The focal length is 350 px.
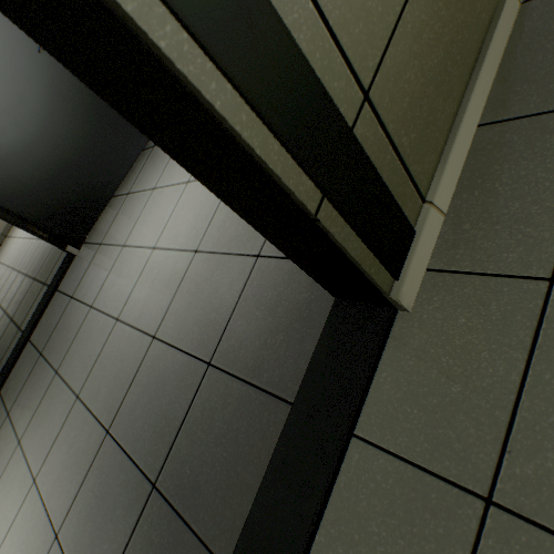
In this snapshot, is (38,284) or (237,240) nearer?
(237,240)

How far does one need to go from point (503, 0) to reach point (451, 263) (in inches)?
34.4

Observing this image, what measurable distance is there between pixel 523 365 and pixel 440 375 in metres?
0.17

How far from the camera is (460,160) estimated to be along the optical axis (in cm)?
111

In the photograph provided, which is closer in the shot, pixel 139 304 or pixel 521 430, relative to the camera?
pixel 521 430

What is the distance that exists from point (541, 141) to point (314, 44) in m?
0.73

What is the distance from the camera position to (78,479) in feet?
5.22

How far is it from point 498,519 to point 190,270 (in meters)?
1.55

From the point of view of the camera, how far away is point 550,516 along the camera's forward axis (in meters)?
0.64

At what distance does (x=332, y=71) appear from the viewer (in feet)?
2.30

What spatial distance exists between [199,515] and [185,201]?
5.77ft

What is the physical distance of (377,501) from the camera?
81 centimetres

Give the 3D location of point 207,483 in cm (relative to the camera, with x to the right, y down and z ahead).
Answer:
(-23, 70, 113)

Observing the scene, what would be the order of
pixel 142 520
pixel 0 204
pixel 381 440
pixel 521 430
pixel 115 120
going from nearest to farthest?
pixel 521 430
pixel 381 440
pixel 142 520
pixel 0 204
pixel 115 120

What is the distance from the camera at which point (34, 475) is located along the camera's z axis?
186cm

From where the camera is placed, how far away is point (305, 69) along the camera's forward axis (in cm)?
64

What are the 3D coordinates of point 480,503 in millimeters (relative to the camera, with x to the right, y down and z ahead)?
(411, 463, 705)

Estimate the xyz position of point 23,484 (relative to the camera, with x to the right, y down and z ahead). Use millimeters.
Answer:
(-1479, 1214, 1896)

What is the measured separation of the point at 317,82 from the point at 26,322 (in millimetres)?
3768

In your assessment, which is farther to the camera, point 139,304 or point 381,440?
point 139,304

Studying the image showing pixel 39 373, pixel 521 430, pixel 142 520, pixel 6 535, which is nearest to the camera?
pixel 521 430

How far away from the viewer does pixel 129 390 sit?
167 cm

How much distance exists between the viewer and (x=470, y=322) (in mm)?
892
